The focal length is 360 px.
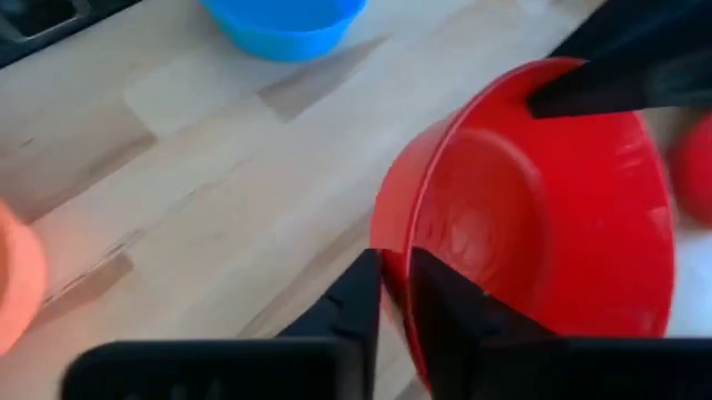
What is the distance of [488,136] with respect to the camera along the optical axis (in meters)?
0.145

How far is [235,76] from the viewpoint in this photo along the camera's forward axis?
0.259m

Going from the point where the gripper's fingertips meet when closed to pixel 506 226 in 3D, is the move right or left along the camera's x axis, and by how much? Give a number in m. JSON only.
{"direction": "right", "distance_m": 0.049}

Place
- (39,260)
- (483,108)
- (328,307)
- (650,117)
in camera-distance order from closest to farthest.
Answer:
1. (328,307)
2. (483,108)
3. (39,260)
4. (650,117)

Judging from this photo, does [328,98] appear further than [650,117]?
No

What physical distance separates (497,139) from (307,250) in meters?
0.140

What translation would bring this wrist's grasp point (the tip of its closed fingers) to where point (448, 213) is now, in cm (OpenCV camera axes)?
(2.2, -1.5, 3.3)

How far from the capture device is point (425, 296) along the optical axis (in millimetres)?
87

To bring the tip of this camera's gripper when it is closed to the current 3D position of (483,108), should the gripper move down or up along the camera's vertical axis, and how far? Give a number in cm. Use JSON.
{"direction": "up", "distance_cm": 5.3}

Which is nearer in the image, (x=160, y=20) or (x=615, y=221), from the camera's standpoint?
(x=615, y=221)

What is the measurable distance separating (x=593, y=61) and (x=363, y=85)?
180 mm

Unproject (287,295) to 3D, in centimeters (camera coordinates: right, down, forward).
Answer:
(-4.7, 5.7, 22.9)

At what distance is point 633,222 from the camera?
143mm

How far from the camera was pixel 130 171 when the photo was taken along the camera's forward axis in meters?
0.228

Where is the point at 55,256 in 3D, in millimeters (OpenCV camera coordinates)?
(-175, 30, 207)

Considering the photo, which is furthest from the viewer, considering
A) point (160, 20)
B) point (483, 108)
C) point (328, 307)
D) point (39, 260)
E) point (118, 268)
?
point (160, 20)

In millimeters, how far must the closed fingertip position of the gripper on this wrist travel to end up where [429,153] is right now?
35

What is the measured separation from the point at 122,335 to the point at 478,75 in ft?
1.019

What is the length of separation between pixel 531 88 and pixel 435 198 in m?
0.052

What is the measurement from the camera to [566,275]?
15.2cm

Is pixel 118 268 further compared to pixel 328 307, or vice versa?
pixel 118 268

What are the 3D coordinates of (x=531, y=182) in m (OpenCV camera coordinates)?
(0.070, -0.009, 0.155)

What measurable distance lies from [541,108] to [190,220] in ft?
0.658

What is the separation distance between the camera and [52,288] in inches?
7.98

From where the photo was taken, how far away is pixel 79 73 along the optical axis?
0.236 meters

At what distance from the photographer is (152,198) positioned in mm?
226
